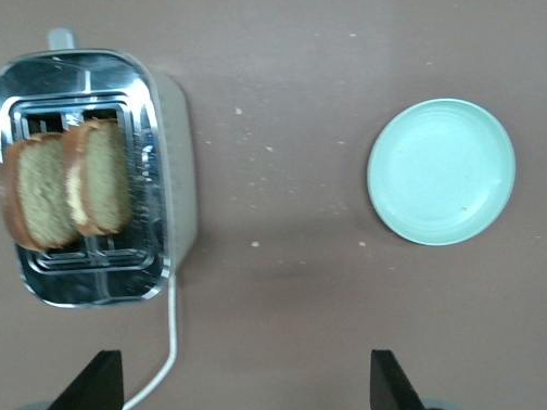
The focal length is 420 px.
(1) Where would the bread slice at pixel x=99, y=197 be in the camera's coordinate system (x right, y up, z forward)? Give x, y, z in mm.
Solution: (-155, 2, 371)
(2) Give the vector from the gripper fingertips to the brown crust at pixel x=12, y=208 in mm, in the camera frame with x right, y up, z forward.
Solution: (-212, 55, 190)
